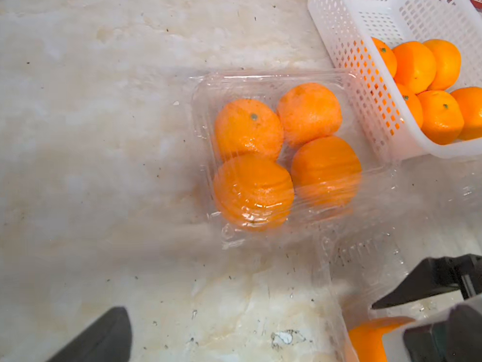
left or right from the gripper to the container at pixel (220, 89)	Left.
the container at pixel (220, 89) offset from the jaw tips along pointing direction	31.2 centimeters.
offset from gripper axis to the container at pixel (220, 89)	Left 8.0 centimeters, down 3.8 centimeters.
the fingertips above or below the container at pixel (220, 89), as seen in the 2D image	Below.
